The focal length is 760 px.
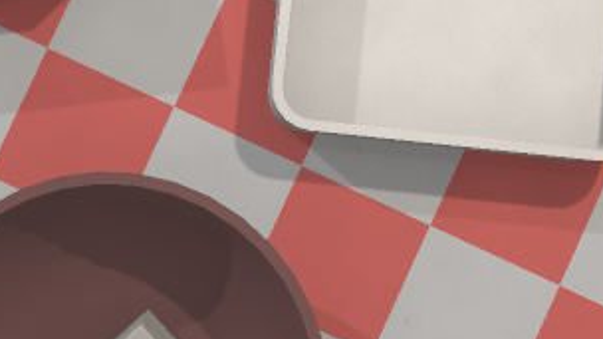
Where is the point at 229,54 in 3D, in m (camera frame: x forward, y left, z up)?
(0.211, 0.021, 0.032)

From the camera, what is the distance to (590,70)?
0.22 metres

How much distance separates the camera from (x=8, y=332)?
0.20 meters

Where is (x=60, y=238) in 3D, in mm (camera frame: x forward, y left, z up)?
(197, 64, -19)

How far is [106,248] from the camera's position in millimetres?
202

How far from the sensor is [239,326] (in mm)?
206

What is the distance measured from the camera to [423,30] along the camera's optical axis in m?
0.21

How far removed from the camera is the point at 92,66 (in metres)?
0.21

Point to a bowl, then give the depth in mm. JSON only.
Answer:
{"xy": [72, 298], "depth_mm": 203}

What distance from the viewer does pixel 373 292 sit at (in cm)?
21.7

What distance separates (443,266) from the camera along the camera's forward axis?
0.719ft

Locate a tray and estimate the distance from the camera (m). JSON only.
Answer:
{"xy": [465, 22], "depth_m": 0.216}
